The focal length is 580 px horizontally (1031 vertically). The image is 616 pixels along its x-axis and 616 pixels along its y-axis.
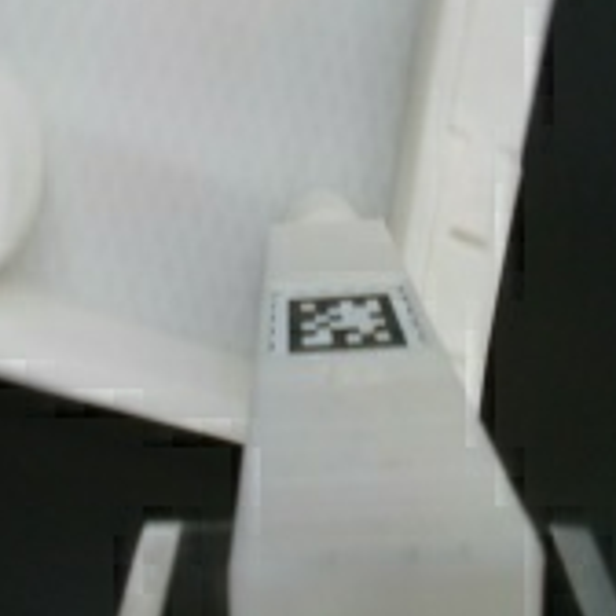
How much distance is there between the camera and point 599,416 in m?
0.200

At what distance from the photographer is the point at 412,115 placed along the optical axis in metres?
0.169

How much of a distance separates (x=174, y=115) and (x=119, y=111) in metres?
0.016

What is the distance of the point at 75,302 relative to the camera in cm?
18.2

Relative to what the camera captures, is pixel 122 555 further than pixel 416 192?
Yes

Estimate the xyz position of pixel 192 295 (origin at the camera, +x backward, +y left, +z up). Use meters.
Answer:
(-0.185, 0.037, 0.002)

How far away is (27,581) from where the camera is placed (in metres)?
0.197

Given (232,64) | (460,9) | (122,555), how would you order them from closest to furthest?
1. (460,9)
2. (232,64)
3. (122,555)

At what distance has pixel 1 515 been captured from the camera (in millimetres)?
194

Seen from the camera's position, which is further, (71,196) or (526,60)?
(71,196)

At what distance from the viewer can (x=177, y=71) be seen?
0.174 meters

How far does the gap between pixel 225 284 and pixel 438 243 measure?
67 millimetres

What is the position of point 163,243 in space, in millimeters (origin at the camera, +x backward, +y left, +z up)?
(-182, 45, 11)

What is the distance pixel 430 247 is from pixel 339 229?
0.028 meters

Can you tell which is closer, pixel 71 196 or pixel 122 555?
pixel 71 196

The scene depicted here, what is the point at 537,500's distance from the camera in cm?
20.3

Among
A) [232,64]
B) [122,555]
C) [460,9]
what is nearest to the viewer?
[460,9]

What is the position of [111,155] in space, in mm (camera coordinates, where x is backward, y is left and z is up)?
(-177, 59, 26)

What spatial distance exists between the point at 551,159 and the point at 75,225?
15.1 centimetres

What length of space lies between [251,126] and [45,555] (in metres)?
0.105

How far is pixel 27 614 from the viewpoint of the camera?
19.9cm

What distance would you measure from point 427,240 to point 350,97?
3.7 centimetres

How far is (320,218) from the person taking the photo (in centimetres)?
17.7
